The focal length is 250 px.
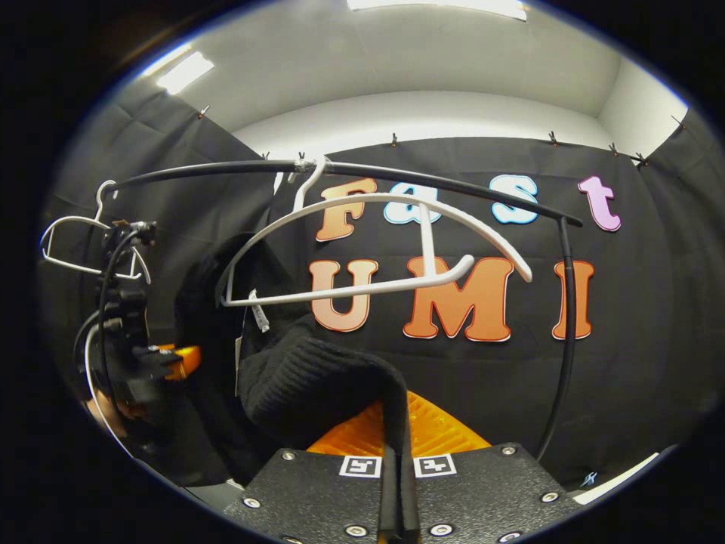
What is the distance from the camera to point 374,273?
0.949 m

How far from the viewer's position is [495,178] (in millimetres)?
781

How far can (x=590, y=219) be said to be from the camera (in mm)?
579

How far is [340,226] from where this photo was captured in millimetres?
1064

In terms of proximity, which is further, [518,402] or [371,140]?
[371,140]

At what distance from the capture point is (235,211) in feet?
3.393

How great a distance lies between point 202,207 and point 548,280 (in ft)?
4.589

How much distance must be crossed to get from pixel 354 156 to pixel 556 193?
961mm

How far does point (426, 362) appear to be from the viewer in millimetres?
763

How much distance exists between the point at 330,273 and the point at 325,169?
30.93 inches

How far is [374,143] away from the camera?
1172mm

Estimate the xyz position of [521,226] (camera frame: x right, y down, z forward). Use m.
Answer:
(0.552, -0.189, 0.705)

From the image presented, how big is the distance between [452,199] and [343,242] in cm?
49.6

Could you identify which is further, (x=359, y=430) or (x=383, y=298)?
(x=383, y=298)

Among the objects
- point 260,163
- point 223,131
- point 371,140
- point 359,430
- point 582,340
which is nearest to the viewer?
point 359,430

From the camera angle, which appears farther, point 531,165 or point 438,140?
point 438,140

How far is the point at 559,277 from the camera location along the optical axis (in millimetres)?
615

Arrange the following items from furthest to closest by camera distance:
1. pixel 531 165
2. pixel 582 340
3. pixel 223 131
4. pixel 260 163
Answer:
pixel 223 131, pixel 531 165, pixel 582 340, pixel 260 163

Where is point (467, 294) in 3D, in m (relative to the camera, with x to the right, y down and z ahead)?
(0.347, 0.084, 0.749)

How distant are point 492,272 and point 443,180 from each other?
1.822ft

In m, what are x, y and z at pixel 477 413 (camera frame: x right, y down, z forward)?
(0.385, 0.564, 0.638)

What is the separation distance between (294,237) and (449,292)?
79.7 cm

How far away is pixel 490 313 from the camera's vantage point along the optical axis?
2.295ft
